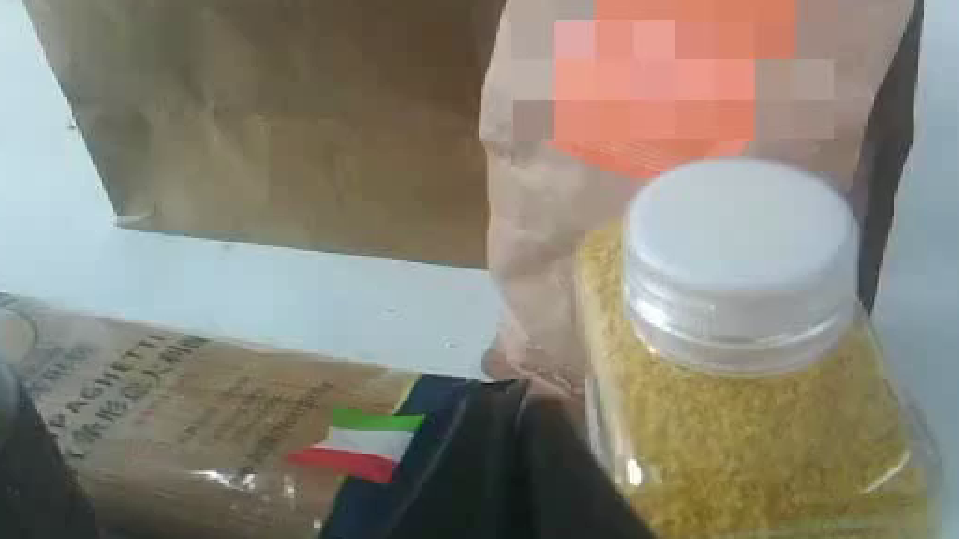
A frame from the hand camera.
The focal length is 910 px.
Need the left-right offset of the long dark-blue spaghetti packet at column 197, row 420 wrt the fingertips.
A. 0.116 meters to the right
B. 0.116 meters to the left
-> B
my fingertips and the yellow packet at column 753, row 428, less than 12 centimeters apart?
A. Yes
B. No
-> A
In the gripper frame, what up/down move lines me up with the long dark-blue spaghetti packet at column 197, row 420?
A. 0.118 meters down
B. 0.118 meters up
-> A
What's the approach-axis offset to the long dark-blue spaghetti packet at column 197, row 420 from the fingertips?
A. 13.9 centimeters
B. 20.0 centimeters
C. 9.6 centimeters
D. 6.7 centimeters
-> B
